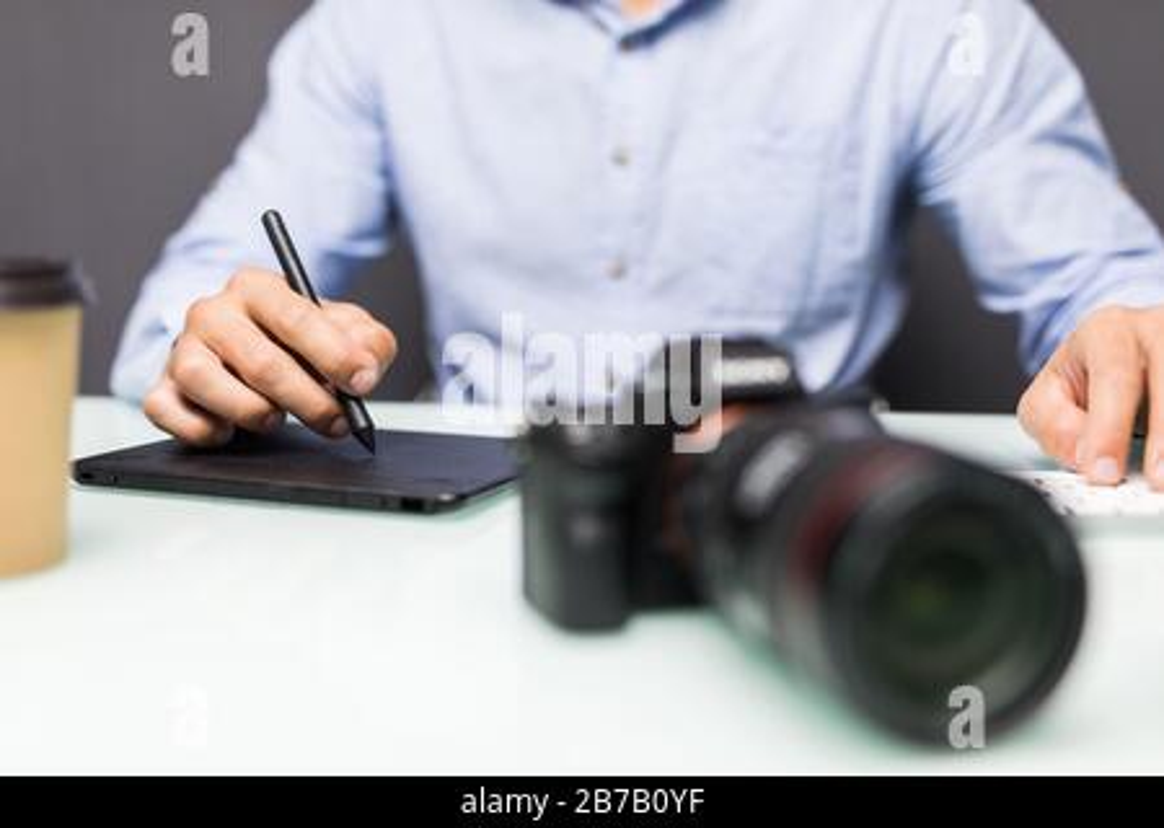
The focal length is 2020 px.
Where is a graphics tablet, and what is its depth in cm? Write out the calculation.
Location: (316, 469)
Edge pixels: (73, 469), (513, 469)
Size in the image = 513 - 73 = 440 px
Actual size ≈ 20.9 cm
Distance from the camera = focal length × actual size / size in the image = 2020 × 20.9 / 440 = 96.0 cm
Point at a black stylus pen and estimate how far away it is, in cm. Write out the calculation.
Location: (309, 291)
Edge pixels: (267, 210), (373, 454)
Size in the image = √((373 - 267)² + (454 - 210)²) = 266 px
Actual size ≈ 13.1 cm
Distance from the camera = focal length × actual size / size in the image = 2020 × 13.1 / 266 = 99.5 cm
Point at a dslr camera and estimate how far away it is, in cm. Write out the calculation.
Location: (805, 536)
Edge pixels: (526, 443), (1079, 630)
Size in the image = √((1079 - 526)² + (630 - 443)²) = 584 px
Actual size ≈ 20.0 cm
Distance from the camera = focal length × actual size / size in the image = 2020 × 20.0 / 584 = 69.2 cm
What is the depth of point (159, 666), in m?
0.751
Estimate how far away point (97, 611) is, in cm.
80.0
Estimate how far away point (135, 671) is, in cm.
74.7
